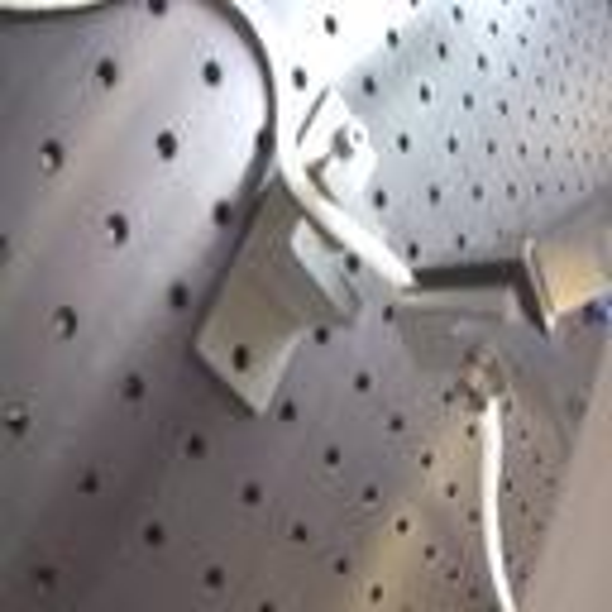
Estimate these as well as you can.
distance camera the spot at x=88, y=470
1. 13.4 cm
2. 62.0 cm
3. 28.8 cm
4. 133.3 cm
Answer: 1
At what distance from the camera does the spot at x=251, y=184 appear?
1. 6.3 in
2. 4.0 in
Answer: 1
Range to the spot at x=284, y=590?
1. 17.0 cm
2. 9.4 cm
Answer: 1
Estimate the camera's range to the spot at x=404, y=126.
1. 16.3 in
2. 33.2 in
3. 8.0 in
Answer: 3
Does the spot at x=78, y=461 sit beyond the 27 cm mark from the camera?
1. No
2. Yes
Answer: 1
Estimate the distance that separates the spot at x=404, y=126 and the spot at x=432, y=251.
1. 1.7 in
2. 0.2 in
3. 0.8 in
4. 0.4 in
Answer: 1
